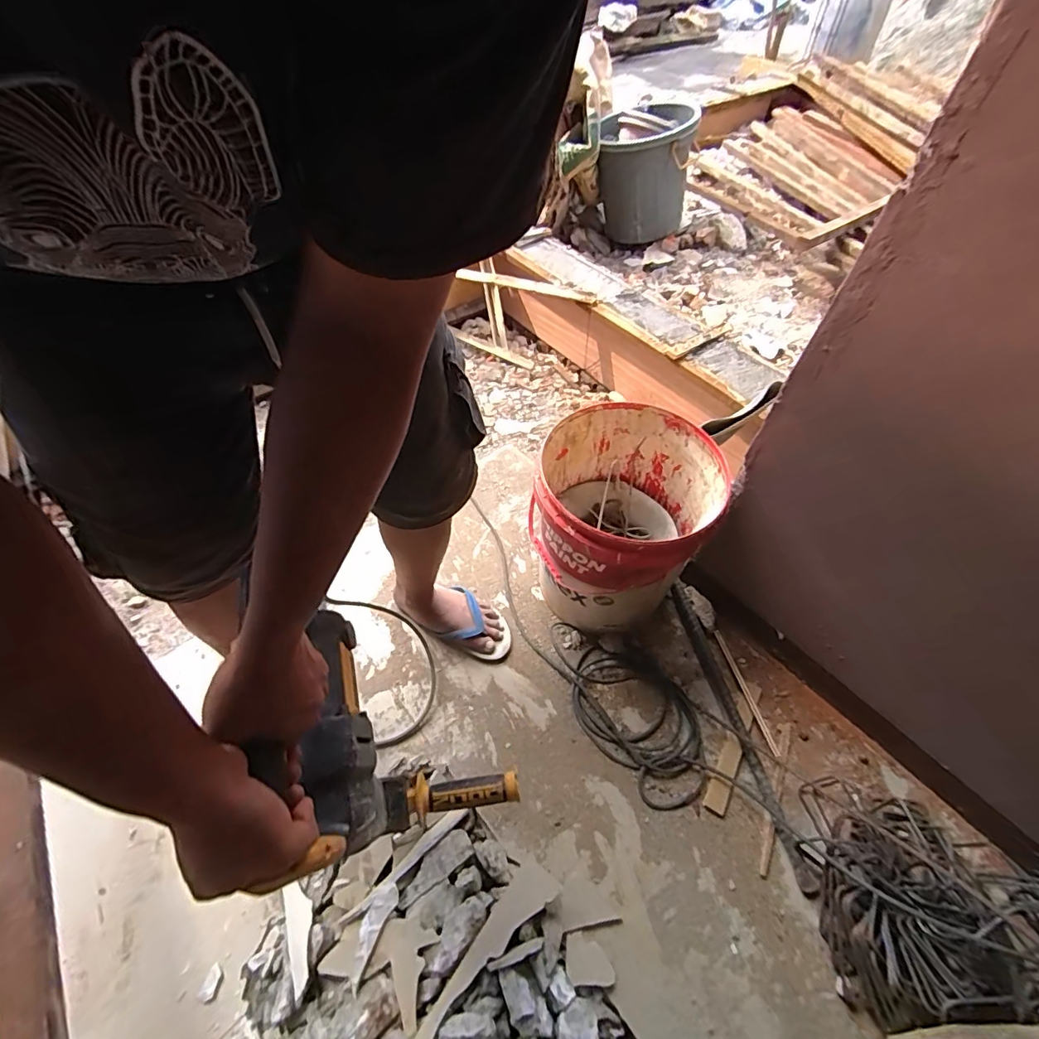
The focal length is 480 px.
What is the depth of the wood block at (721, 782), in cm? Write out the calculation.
Edge pixels: (734, 736), (712, 813)
Actual span ≈ 13.9 cm
Span in pixels = √((734 − 712)² + (813 − 736)²) = 80 px
Depth = focal length × actual span / span in pixels = 480 × 13.9 / 80 = 83.4 cm
